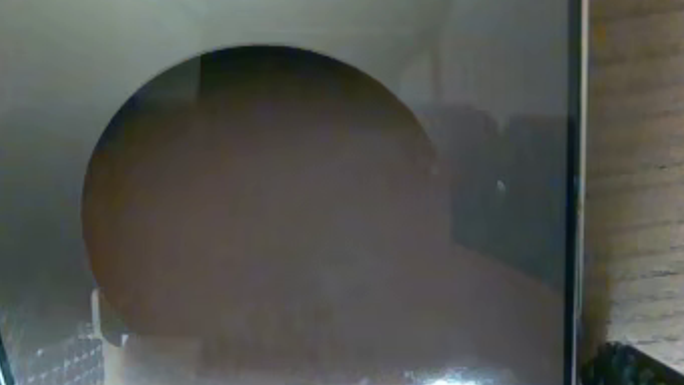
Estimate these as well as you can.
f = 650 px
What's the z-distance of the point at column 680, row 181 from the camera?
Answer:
Around 9.0 cm.
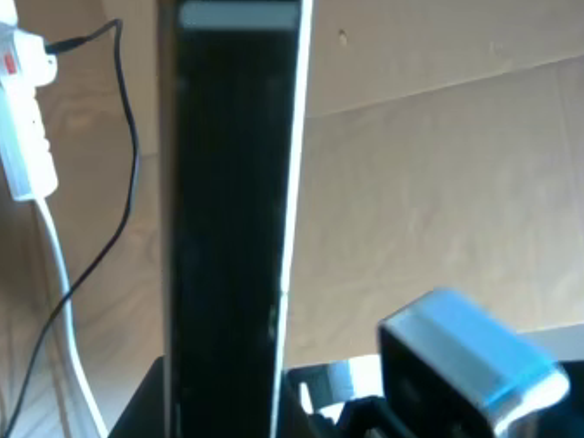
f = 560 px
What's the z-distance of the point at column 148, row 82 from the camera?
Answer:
Around 91.1 cm.
